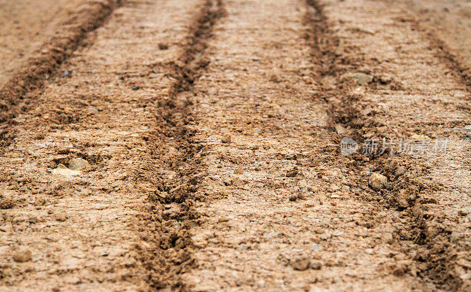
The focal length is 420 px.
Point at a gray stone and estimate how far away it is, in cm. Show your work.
Position in the image: (357, 78)
Endpoints: (340, 76), (372, 79)
Size in the image = √((372 - 340)² + (79 - 76)²) = 32 px
Real size ≈ 6.0 cm
Distance = focal length × real size / size in the image = 420 × 6.0 / 32 = 78.8 cm
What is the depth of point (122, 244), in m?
0.532
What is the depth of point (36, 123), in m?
0.695
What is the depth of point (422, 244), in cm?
54.4
